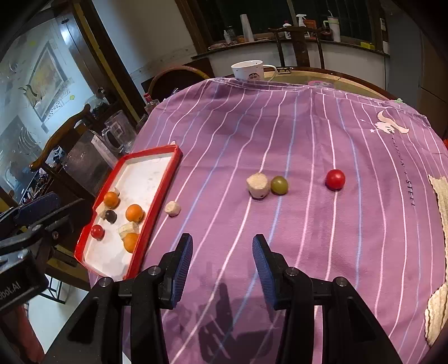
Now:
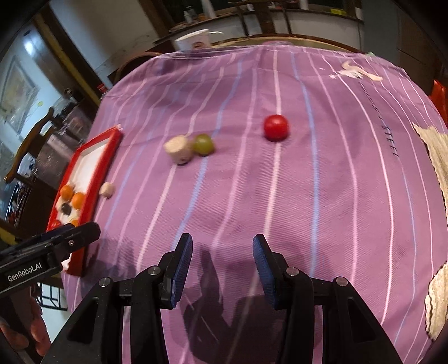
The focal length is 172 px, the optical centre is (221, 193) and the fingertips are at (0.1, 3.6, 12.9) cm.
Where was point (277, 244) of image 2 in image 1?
[335, 269]
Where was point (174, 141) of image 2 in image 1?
[254, 178]
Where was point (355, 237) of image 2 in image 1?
[382, 265]
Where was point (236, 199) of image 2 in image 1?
[307, 234]
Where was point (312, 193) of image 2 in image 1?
[358, 233]
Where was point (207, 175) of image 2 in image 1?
[282, 212]
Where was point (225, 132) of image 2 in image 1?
[294, 175]
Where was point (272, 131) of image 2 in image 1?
[334, 183]
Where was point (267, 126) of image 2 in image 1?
[331, 179]
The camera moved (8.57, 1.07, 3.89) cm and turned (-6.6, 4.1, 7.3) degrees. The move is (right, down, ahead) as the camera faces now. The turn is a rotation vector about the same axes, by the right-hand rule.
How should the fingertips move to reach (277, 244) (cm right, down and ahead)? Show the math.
In image 1: (335, 269)
Lens distortion: too large to triangulate
Estimated depth ≈ 13.5 cm
Right of the camera ≈ 4.7 cm
Down from the camera ≈ 4.4 cm
From the fingertips = (right, down, depth) - fingertips = (4.7, 4.4, 13.5) - (0.1, 3.6, 12.9) = (4.6, 0.8, 0.6) cm
Between the fingers? maybe
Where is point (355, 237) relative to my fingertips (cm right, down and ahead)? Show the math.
In image 1: (382, 265)
Lens distortion: too large to triangulate
Estimated depth ≈ 11.6 cm
Right of the camera ≈ 12.0 cm
Down from the camera ≈ 3.9 cm
From the fingertips = (right, down, depth) - fingertips = (12.0, 3.9, 11.6) - (0.1, 3.6, 12.9) = (11.9, 0.3, -1.3) cm
Between the fingers? no
